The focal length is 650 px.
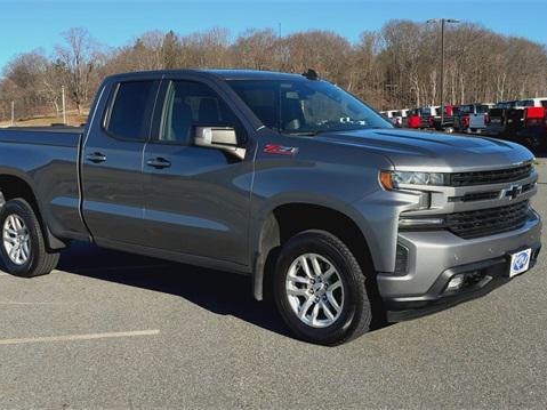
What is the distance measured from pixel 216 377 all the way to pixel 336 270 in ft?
3.49

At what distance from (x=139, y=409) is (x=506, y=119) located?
80.2ft

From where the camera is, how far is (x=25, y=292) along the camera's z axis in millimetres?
6078

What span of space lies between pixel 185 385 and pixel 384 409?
3.90 feet

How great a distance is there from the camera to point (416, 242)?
13.1 ft

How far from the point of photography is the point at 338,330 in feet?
14.3

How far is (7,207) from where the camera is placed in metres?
6.71

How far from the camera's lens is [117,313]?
536 cm

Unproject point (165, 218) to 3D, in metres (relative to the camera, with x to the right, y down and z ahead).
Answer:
(-0.88, 0.11, 5.22)

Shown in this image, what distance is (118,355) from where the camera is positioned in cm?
441

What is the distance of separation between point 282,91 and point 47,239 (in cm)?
289

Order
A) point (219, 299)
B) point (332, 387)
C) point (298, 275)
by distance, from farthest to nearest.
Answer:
point (219, 299) → point (298, 275) → point (332, 387)

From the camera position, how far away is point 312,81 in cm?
583

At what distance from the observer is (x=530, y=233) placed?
4660 mm

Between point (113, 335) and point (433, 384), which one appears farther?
point (113, 335)

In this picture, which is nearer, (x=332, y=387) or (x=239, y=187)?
(x=332, y=387)

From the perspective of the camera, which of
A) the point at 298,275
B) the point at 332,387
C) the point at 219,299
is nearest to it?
the point at 332,387

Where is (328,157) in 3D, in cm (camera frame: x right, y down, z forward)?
(36, -32, 431)

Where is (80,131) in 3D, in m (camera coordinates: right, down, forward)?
(-1.84, -0.70, 6.10)

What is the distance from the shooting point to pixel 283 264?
180 inches

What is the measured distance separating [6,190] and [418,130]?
4495mm

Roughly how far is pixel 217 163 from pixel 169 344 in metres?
1.37

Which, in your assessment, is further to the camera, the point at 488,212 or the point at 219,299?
the point at 219,299
